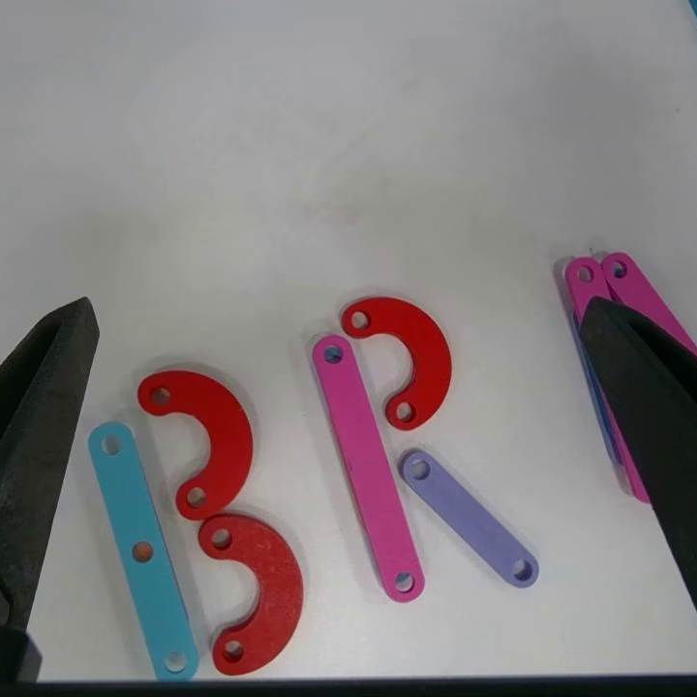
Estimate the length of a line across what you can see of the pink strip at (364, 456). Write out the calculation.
True span ≈ 13.2 cm
Edge pixels: (327, 336), (409, 600)
Span in pixels = √((409 − 327)² + (600 − 336)²) = 276 px
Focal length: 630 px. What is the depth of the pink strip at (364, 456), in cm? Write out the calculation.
Depth = focal length × true span / span in pixels = 630 × 13.2 / 276 = 30.1 cm
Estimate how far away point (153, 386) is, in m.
0.294
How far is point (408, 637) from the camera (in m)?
0.300
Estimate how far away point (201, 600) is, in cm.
29.1
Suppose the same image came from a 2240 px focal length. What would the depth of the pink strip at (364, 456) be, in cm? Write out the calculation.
Depth = focal length × true span / span in pixels = 2240 × 13.2 / 276 = 107.1 cm
